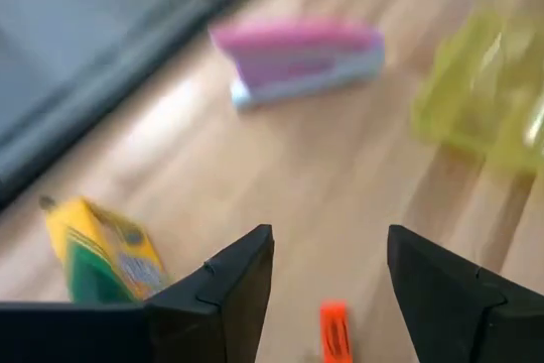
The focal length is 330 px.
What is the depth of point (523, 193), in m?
0.29
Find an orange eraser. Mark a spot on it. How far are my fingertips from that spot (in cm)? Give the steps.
Where the fingertips would meet: at (336, 241), depth ≈ 11.0 cm
Orange eraser: at (334, 332), depth ≈ 24.1 cm
Forward = object depth − fingertip depth = 24.1 − 11.0 = 13.1 cm
Right of the fingertips ≈ 1.1 cm
Down from the fingertips ≈ 9.0 cm
Straight-line distance = √(forward² + right² + down²) = √(13.1² + 1.1² + 9.0²) = 15.9 cm
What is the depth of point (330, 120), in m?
0.33
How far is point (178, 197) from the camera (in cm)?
30.3
